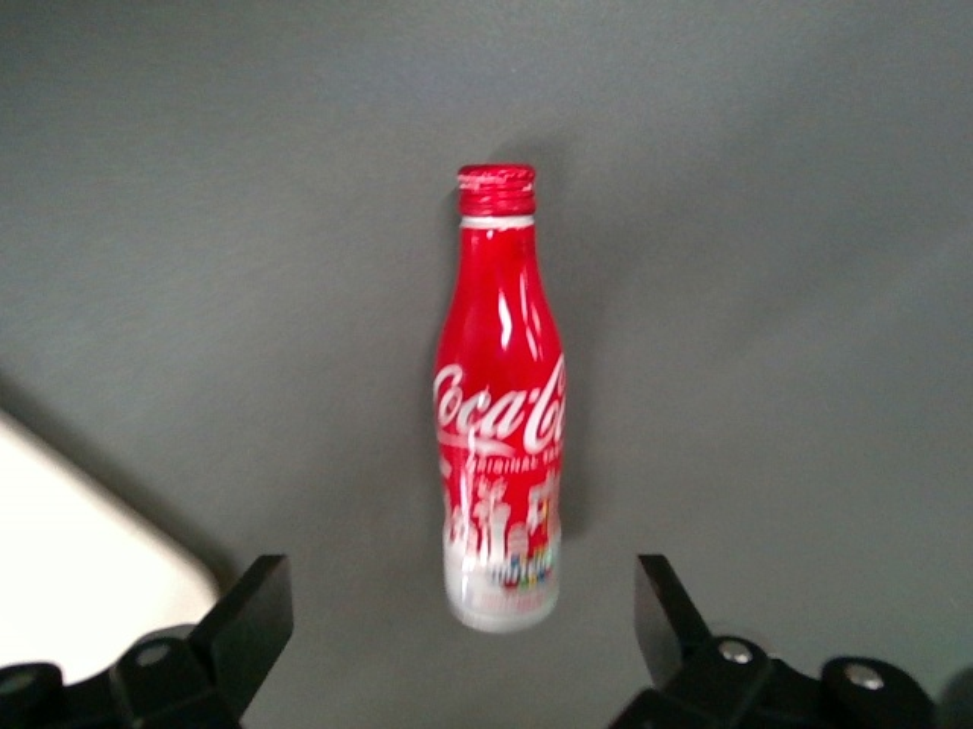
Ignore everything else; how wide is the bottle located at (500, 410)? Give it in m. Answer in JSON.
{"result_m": 0.052}
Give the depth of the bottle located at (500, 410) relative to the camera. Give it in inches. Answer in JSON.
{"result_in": 8.7}
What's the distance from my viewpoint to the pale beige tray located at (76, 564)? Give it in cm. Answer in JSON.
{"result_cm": 27.4}
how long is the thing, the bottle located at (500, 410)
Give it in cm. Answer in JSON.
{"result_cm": 19.1}
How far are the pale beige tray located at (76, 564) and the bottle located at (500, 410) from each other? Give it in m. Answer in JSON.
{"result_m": 0.220}
